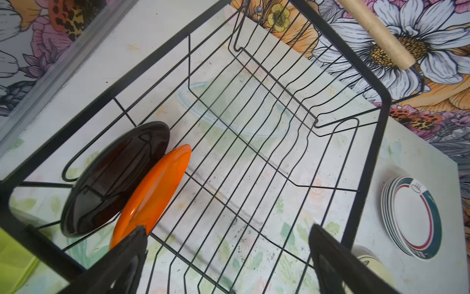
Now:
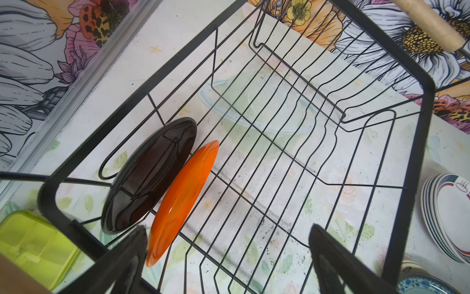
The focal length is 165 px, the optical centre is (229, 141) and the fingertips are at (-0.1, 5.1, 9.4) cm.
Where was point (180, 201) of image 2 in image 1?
[152, 201]
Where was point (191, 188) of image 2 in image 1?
[164, 188]
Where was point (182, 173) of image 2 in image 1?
[154, 173]
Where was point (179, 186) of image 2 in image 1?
[151, 186]
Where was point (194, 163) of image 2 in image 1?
[167, 164]
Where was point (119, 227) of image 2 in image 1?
[82, 230]
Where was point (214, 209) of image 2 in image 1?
[188, 210]
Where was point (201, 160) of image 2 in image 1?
[174, 160]
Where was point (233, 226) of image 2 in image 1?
[206, 226]
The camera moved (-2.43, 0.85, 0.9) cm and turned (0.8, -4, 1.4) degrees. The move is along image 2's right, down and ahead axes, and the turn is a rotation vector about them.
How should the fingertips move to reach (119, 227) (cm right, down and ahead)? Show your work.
Match in image 1: (82, 230)
Lens distortion: small
With the camera's turn undone = (82, 230) rotated by (-0.8, 4, -1.4) degrees = (103, 231)
Disparity in x = 103 - 119 = -16 px
Pixels from centre = 103 - 229 = -126 px
Depth = (focal length * move right - pixels from centre * move ahead) / disparity = (165 * (-2.43) - (-126) * 0.9) / (-16) = (-400.95 - (-113.4)) / (-16) = -287.55 / (-16) = 18.0 cm
Right of the camera ≈ -11.9 cm
Down from the camera ≈ 8.7 cm
Offset = (right, down, depth) - fingertips = (-11.9, 8.7, 18.0) - (-0.1, 5.1, 9.4) = (-11.8, 3.6, 8.6) cm
Between the fingers? no
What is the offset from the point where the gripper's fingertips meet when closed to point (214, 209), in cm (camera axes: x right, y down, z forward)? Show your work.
Match in image 1: (188, 210)
Lens distortion: small, but non-square pixels can throw off triangulation
Estimated depth ≈ 28.7 cm
Right of the camera ≈ -2.5 cm
Down from the camera ≈ 11.1 cm
Offset = (right, down, depth) - fingertips = (-2.5, 11.1, 28.7) - (-0.1, 5.1, 9.4) = (-2.4, 6.0, 19.3) cm
Between the fingers? no
